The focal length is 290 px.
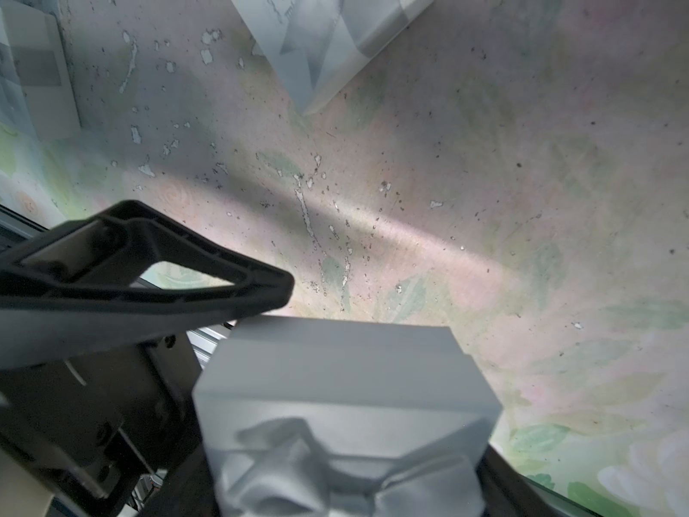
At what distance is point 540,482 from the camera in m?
0.255

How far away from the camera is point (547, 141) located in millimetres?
147

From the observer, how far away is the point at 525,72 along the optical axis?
5.45 inches

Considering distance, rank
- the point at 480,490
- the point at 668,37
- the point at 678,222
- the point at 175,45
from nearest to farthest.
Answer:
the point at 480,490 → the point at 668,37 → the point at 678,222 → the point at 175,45

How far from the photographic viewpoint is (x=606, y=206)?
0.498ft

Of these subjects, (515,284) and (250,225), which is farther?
(250,225)

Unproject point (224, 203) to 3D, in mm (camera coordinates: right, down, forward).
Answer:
(-93, -39, 222)

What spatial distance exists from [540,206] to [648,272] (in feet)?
0.213

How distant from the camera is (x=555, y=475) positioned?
245 millimetres

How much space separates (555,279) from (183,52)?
0.259m

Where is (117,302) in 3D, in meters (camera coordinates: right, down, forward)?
(-0.069, 0.013, 0.085)

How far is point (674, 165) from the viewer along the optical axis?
0.138 m

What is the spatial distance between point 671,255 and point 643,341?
5.3 cm

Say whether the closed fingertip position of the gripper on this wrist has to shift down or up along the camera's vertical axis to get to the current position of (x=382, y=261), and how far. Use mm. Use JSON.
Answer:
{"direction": "up", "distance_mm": 51}

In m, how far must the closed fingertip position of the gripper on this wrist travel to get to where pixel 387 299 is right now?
0.130

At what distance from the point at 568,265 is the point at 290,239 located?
175 millimetres

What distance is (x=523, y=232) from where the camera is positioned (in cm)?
16.9

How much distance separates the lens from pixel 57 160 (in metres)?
0.258

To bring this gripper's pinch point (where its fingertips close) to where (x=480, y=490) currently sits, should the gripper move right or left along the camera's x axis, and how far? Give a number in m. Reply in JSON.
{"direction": "right", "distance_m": 0.038}

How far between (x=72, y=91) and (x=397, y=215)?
0.259 meters

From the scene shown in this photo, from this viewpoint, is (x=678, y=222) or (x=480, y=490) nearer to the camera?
(x=480, y=490)

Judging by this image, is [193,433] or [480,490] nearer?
[480,490]

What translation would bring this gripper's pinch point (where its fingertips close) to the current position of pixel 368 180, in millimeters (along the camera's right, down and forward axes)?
(18, -98, 88)

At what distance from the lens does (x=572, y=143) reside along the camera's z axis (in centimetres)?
14.5

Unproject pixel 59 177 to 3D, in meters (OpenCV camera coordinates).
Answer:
(-0.270, -0.071, 0.266)

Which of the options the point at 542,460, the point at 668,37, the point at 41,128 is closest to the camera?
the point at 668,37

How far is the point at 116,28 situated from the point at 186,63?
54mm
